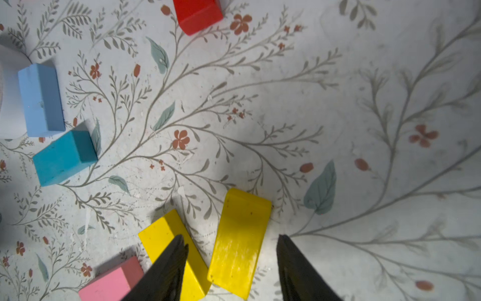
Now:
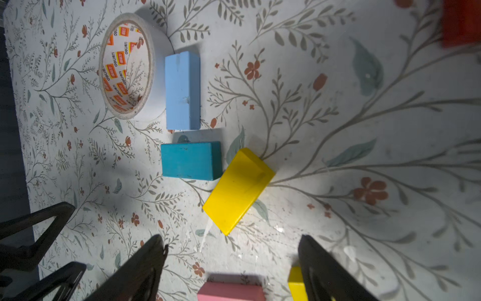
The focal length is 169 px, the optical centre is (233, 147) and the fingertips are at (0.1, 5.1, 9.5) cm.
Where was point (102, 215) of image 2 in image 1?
out of view
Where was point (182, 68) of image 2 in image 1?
[32, 77]
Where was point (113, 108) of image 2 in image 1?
out of view
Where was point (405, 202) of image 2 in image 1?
[198, 139]
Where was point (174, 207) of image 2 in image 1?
[56, 215]
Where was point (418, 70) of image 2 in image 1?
[183, 51]
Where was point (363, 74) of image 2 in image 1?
[158, 60]
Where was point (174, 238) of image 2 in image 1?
[60, 249]
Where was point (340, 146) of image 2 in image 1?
[158, 113]
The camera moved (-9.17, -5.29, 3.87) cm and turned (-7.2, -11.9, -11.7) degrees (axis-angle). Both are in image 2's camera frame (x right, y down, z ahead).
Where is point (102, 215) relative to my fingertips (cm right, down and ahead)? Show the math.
Same point in image 1: out of view, so can't triangulate
Depth ≈ 25.6 cm
Right of the camera ≈ -19.9 cm
Down from the camera ≈ 9.6 cm
Offset = (right, down, depth) − fingertips = (-19.9, 9.6, 25.6) − (0.1, 5.1, 9.5) = (-20.0, 4.5, 16.1) cm
Would the fingertips close on that exact spot? no
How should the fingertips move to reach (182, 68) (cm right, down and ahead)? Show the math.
Same point in image 1: (32, 77)
Lens distortion: small
Without the rotation = (32, 77) rotated by (7.2, 11.9, 11.7) degrees = (108, 34)
Disparity in x = 108 − 182 = -74 px
Pixels from centre = 108 − 233 = -125 px
Depth = (focal length × move right − pixels from centre × move ahead) ÷ disparity = (169 × (-9.17) − (-125) × 3.87) ÷ (-74) = (-1549.73 − (-483.75)) ÷ (-74) = -1065.98 ÷ (-74) = 14.4 cm
Right of the camera ≈ -4.4 cm
Down from the camera ≈ -6.4 cm
Offset = (right, down, depth) − fingertips = (-4.4, -6.4, 14.4) − (0.1, 5.1, 9.5) = (-4.5, -11.5, 4.9) cm
Would the fingertips close on that exact spot? no
